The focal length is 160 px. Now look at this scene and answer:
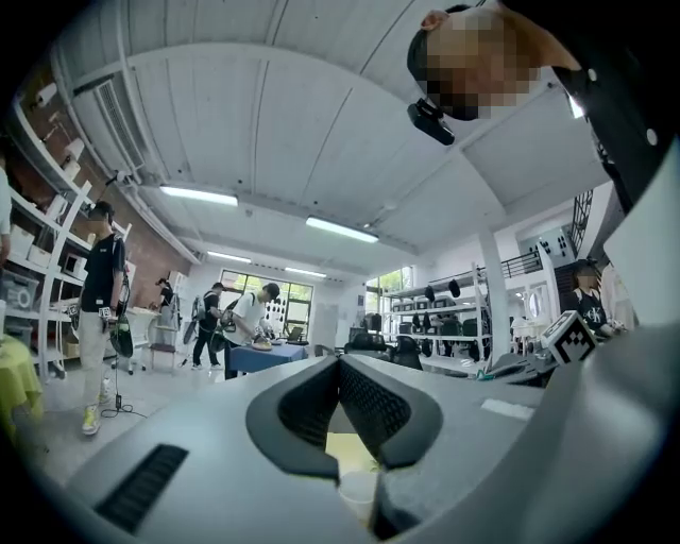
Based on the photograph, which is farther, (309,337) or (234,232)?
(309,337)

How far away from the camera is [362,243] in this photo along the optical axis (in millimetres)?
3571

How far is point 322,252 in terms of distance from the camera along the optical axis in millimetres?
4201

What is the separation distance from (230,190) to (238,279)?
3772mm

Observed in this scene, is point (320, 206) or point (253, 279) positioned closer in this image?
point (320, 206)

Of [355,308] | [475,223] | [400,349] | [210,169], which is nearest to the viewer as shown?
[400,349]

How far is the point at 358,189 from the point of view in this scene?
2.096 metres

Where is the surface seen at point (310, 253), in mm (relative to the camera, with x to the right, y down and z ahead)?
(-827, -534, 4300)

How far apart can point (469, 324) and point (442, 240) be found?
174.0cm

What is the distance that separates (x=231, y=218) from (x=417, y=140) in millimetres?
3449

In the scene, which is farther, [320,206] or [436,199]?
[320,206]

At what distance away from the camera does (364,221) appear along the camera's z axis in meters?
2.801

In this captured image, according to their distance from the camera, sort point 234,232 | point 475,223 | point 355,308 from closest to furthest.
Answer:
point 475,223
point 234,232
point 355,308

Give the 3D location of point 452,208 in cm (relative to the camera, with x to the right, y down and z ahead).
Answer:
(177.7, -103.1, 217.2)

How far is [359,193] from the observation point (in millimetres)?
2179

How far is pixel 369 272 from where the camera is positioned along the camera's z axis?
523.7cm

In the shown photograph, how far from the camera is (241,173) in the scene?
183.2 centimetres

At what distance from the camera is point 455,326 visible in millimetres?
2251

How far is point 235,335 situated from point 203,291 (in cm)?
435.9

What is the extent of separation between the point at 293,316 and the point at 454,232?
17.986ft

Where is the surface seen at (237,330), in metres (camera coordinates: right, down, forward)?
(-1.254, 0.704, 1.684)

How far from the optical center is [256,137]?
1.357 meters

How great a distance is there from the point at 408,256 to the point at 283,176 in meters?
3.219
